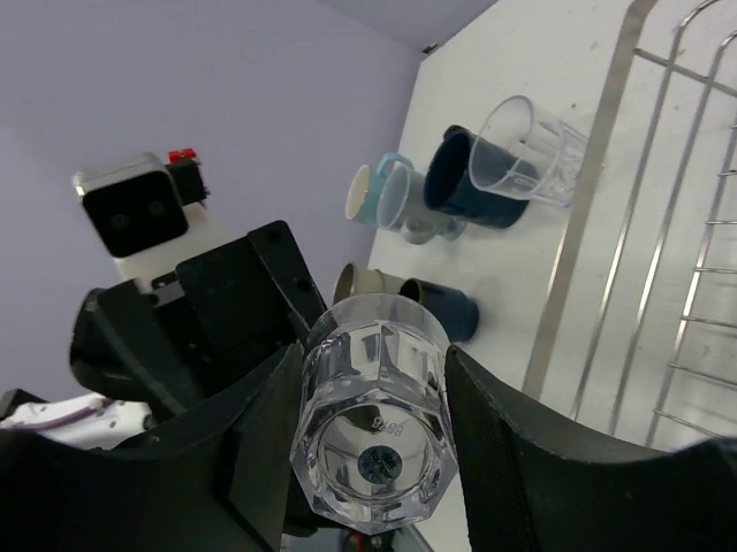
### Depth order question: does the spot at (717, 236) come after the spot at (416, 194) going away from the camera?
No

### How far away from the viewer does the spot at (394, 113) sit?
Around 90.6 centimeters

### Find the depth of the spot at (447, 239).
Around 60.8 centimeters

